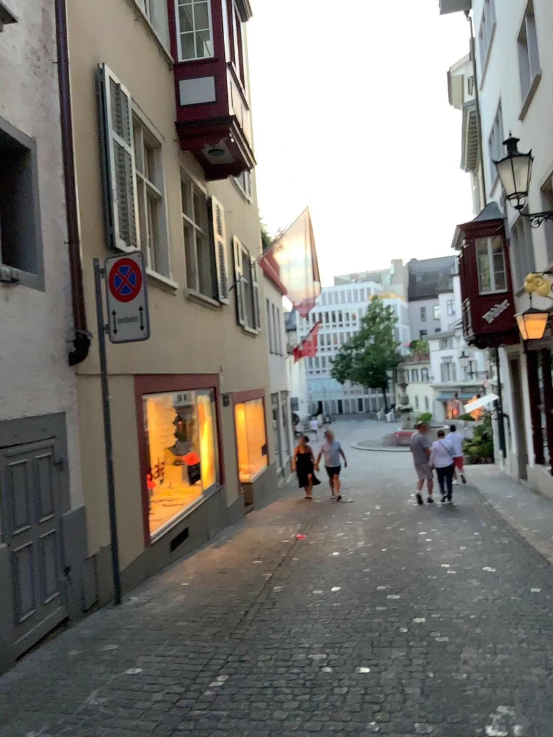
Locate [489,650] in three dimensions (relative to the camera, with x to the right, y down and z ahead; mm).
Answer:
(1356, 1836, 3912)

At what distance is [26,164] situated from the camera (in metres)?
4.39

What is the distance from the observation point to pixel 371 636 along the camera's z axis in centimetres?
425

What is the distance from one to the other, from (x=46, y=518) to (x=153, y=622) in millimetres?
1187

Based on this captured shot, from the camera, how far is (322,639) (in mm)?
4266

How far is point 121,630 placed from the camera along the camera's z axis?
15.5 feet

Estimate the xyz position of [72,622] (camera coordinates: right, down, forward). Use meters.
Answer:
(-1.64, 2.11, 4.98)

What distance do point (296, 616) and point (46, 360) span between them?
9.04 ft

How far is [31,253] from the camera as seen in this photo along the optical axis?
4.45 meters

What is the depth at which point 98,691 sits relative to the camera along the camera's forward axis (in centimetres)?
360

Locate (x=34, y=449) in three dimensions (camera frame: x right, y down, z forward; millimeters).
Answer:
(-1761, 649, 4527)

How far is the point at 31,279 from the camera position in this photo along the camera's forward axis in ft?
14.6

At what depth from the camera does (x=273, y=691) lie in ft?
11.4

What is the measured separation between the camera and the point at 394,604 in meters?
4.92
